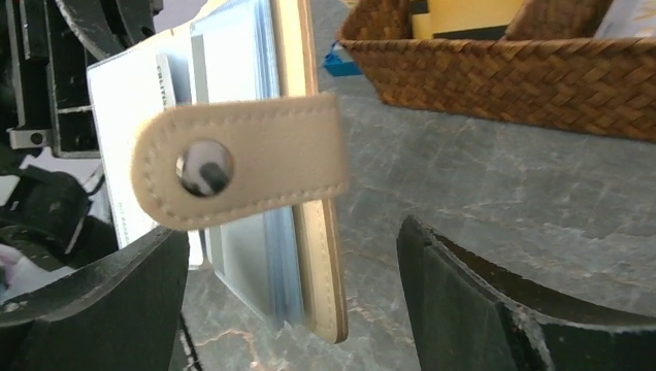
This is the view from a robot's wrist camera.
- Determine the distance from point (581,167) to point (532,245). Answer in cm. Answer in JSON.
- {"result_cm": 5.6}
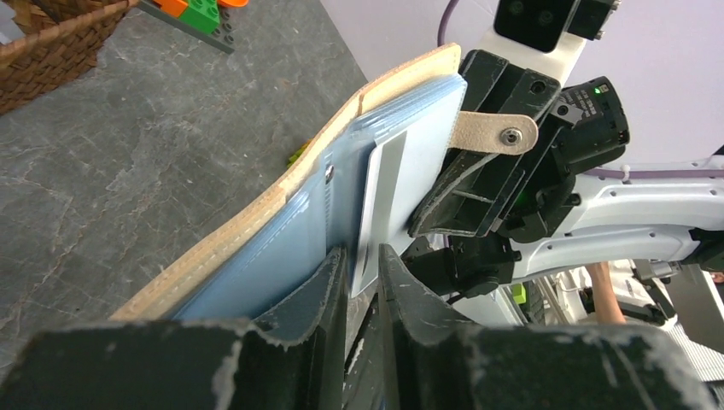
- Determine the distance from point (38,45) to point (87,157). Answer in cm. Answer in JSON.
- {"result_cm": 8.7}
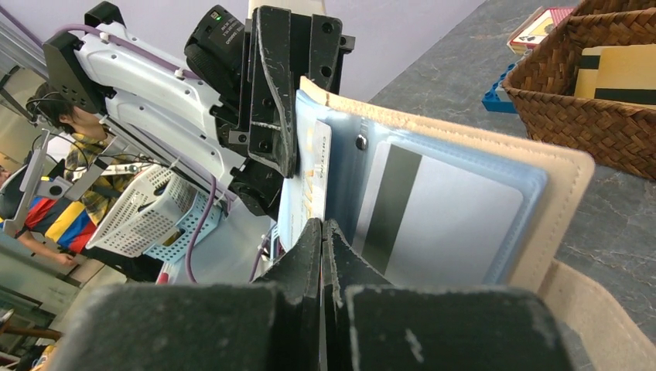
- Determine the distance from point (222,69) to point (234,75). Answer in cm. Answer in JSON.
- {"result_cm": 1.2}
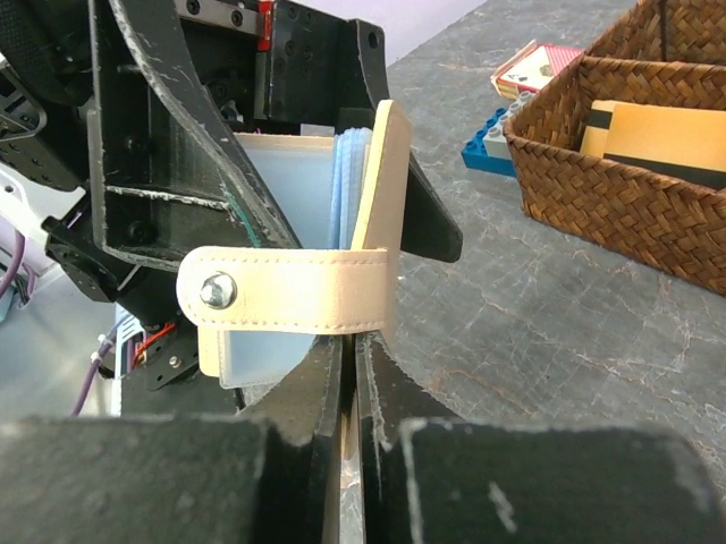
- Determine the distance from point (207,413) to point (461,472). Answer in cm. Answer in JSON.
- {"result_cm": 40.5}
